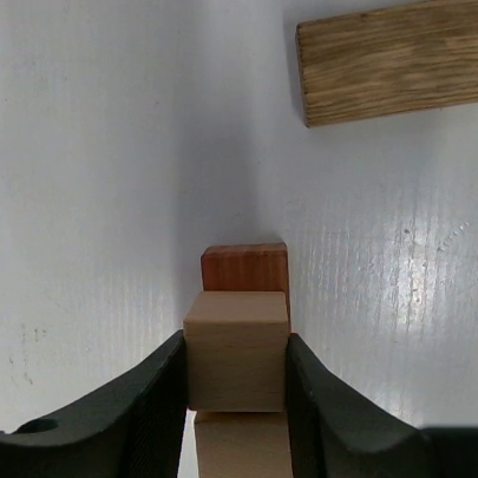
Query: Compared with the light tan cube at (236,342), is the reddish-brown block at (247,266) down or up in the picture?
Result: up
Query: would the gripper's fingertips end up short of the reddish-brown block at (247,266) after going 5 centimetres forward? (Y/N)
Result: N
